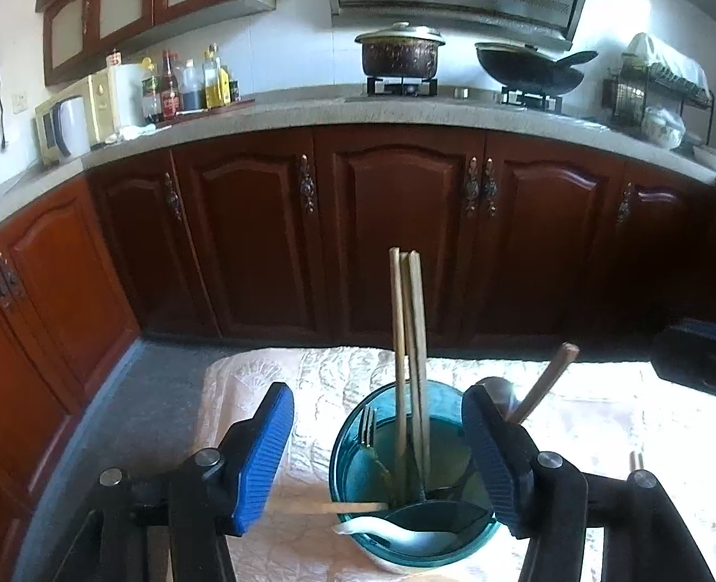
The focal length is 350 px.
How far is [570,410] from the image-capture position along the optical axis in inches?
12.31

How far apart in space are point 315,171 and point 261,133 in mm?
165

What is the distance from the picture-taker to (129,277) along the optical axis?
3.424 feet

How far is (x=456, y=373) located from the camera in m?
0.347

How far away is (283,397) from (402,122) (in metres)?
0.721

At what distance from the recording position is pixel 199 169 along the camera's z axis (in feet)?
2.676

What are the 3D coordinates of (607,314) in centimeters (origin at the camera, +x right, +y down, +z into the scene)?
(79.7, 6.5, 90.8)

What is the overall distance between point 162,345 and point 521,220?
4.383 feet

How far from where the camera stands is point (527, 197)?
2.514 ft

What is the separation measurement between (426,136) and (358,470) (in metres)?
0.710

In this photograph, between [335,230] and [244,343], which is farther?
[244,343]

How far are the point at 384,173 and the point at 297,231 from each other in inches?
10.80

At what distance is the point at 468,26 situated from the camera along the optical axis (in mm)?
951

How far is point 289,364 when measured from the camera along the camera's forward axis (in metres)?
0.369

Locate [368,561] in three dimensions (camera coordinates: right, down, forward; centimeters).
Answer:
(0.6, 23.0, 23.2)

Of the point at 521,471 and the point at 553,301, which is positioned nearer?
the point at 521,471

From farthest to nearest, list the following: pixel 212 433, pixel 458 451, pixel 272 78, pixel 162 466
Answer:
pixel 272 78 > pixel 162 466 > pixel 212 433 > pixel 458 451

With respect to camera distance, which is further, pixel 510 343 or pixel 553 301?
pixel 510 343

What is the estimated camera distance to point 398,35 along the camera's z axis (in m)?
0.718

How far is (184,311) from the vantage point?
1105mm

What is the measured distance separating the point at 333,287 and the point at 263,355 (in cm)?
60.4

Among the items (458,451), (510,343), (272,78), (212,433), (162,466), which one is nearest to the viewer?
(458,451)

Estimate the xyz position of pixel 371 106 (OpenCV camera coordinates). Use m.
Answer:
(0.024, -0.404, 0.685)
